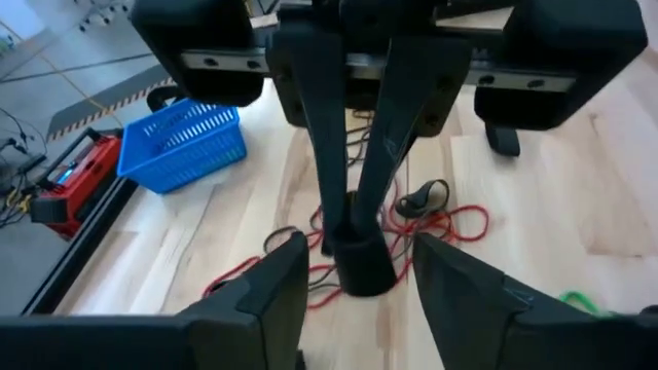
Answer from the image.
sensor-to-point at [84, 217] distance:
137 cm
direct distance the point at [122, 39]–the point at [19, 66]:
130 cm
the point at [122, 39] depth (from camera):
376 cm
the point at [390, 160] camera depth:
12 cm
